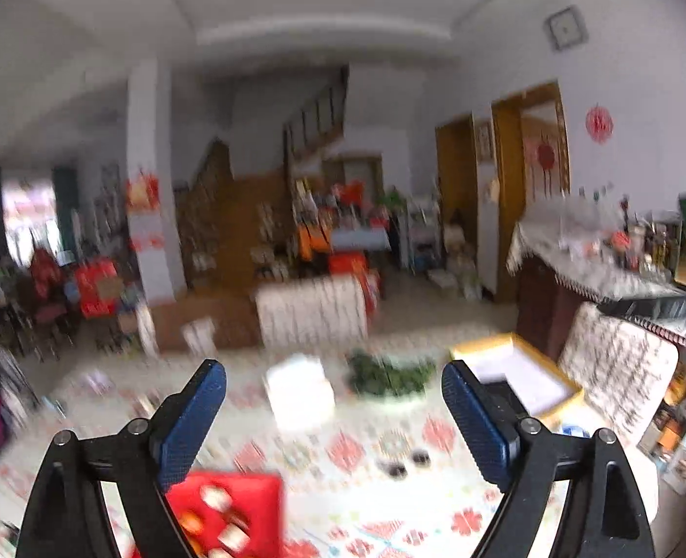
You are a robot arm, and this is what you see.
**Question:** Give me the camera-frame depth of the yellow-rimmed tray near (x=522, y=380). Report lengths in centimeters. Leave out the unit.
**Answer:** 62.9

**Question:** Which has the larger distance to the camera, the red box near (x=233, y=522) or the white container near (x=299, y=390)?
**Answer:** white container

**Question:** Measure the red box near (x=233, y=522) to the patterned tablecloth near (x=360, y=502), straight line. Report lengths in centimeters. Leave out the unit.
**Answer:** 20.2

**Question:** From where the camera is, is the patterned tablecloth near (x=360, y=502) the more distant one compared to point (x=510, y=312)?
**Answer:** Nope

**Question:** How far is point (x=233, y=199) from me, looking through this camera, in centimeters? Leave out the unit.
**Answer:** 398.0

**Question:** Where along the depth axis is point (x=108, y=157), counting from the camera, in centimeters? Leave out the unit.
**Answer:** 404.2

